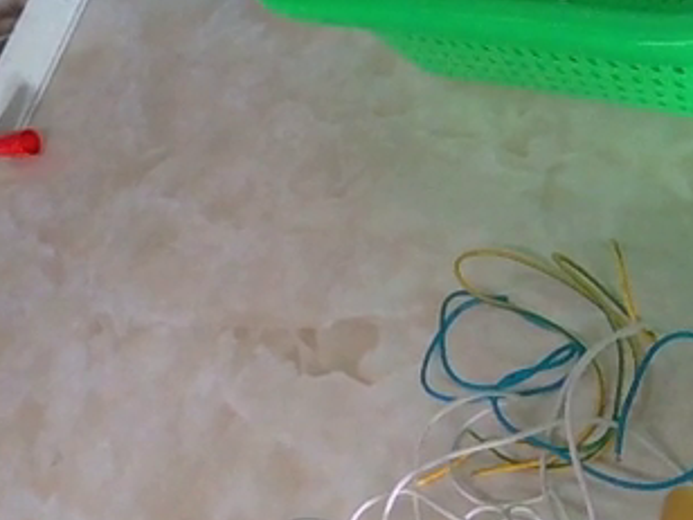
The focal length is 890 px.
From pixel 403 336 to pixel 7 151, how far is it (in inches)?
13.03

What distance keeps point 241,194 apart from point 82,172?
137mm

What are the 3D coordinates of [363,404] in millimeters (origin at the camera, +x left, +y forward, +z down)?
(-6, 345, 55)

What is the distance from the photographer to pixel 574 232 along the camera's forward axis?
33.0 centimetres

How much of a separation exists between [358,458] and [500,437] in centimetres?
5.6

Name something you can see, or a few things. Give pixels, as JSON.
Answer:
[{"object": "cables", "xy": [543, 482]}]

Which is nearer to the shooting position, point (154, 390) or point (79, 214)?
point (154, 390)

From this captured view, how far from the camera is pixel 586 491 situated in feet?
0.932

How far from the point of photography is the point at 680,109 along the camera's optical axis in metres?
0.309

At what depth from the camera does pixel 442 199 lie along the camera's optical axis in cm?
37.0

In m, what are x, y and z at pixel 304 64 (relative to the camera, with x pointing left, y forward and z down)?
(0.022, 0.458, -0.103)

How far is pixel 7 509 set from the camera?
0.419 meters

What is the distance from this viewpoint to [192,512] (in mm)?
363

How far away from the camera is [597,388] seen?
0.982ft

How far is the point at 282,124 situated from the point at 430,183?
0.340 feet

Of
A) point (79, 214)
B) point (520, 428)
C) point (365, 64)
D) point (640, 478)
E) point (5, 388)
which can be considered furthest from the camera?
point (79, 214)

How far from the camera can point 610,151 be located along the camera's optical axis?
0.338 meters
